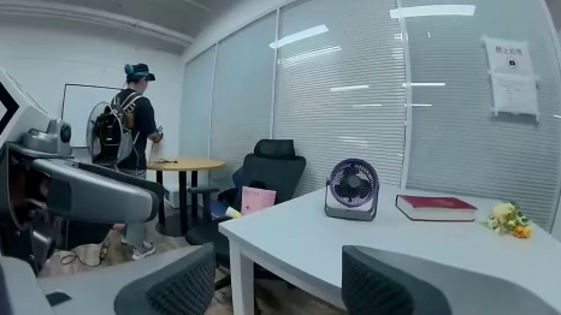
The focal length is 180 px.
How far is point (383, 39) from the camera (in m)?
1.020
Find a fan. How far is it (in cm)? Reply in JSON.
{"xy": [353, 189], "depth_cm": 54.0}
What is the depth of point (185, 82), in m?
2.979
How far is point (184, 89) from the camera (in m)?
3.005
